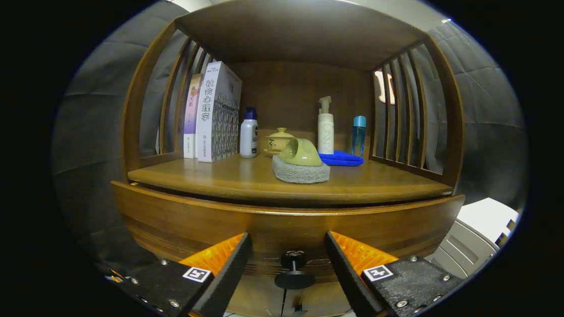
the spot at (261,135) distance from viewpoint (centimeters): 49.2
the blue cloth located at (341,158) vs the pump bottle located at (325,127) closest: blue cloth
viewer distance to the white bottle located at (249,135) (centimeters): 36.7
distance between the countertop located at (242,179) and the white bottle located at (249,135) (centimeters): 18.7
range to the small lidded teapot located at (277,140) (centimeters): 37.6
